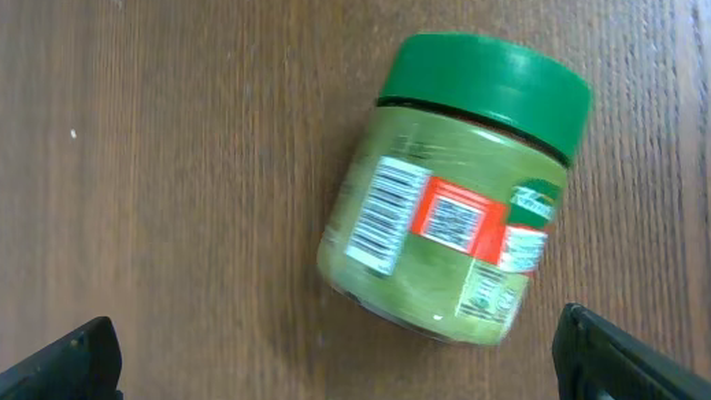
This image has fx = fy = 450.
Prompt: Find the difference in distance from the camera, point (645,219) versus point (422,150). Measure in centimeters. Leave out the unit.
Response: 4.4

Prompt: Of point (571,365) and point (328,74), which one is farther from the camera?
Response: point (328,74)

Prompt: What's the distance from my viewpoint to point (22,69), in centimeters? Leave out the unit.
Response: 26.3

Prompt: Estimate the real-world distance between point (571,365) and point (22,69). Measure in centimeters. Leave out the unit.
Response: 32.7

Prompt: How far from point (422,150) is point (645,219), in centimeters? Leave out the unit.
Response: 10.1

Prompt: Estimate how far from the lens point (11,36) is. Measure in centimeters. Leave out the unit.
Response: 26.8

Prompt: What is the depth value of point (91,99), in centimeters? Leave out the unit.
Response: 24.6

